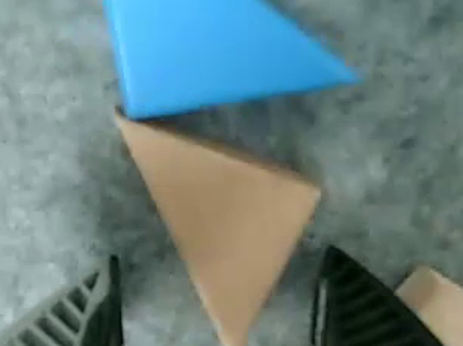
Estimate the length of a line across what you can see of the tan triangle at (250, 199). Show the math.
Real size ≈ 2.2 cm
Endpoints: (171, 237), (301, 175)
Apparent size = sqrt((301 - 171)^2 + (237 - 175)^2) = 144 px
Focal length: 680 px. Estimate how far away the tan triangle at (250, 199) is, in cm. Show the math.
Depth = focal length * real size / apparent size = 680 * 2.2 / 144 = 10.4 cm
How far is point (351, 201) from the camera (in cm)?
11.6
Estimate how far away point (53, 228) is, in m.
0.114
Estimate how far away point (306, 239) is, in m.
0.118
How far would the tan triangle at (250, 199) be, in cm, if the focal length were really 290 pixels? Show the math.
Depth = focal length * real size / apparent size = 290 * 2.2 / 144 = 4.4 cm
